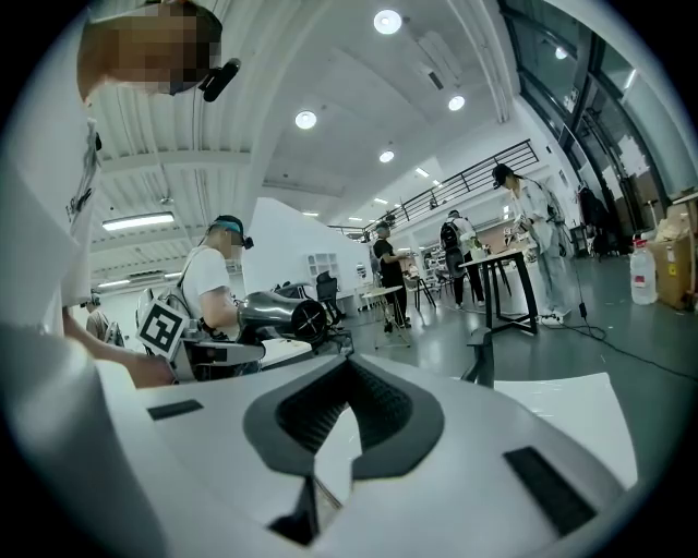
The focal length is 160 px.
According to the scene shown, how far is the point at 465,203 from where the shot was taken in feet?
14.61

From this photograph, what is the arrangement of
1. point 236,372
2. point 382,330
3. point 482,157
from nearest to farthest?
1. point 236,372
2. point 382,330
3. point 482,157

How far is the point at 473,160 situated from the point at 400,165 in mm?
2964

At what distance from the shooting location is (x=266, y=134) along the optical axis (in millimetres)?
1164

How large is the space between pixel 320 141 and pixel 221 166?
452.0 cm

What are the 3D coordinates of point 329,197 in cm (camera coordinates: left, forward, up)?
(96.0, 742.0, 385.2)

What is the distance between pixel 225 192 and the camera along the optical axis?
1929 millimetres

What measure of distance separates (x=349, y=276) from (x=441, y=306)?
8.508 ft

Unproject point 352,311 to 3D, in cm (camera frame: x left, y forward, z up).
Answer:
(-7.8, 425.9, -88.3)

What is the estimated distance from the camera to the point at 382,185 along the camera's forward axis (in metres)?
7.14

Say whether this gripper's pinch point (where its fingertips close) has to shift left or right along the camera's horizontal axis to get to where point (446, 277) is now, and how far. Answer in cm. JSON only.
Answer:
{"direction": "right", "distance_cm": 242.0}

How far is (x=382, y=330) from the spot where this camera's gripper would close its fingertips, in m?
2.60

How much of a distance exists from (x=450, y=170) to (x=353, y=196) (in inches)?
180.29

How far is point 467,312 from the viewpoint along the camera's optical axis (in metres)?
2.09

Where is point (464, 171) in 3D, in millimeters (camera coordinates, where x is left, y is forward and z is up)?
(-3877, 4348, 3608)

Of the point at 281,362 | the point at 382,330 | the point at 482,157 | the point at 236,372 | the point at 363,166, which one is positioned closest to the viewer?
the point at 236,372

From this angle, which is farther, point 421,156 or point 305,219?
point 421,156

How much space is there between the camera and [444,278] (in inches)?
139.72

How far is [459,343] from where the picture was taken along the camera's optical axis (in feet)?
4.39

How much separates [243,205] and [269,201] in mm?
1937

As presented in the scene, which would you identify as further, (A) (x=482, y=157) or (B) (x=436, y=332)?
(A) (x=482, y=157)

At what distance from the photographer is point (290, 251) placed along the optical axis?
3669 mm

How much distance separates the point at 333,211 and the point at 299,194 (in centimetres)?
224.2

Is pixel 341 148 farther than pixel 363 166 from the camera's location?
No

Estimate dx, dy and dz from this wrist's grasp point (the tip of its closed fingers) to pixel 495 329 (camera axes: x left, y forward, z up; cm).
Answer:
(-138.2, 110.6, -43.9)

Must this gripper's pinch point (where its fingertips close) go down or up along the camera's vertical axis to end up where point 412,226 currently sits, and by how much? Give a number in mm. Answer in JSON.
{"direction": "up", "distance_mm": 2059}

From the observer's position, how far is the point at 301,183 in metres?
6.21
